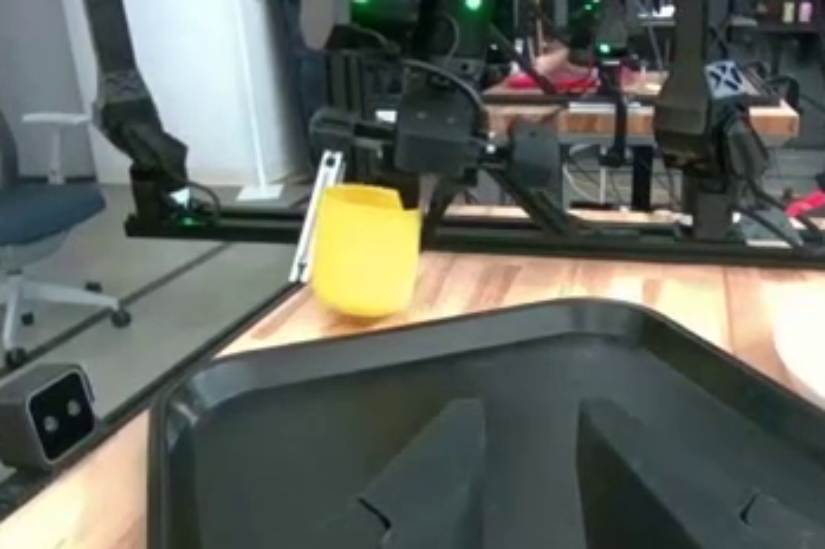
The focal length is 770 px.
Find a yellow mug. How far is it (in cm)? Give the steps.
Pixel: (365, 252)
Opposite edges: (358, 317), (372, 187)
Size in pixels = √((372 − 358)² + (317 − 187)²) = 131 px
Physical size ≈ 10.2 cm
Depth = focal length × physical size ÷ size in pixels = 770 × 10.2 ÷ 131 = 60.0 cm
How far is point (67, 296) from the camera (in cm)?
275.6
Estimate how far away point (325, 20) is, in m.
0.494
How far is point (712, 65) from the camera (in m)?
0.665
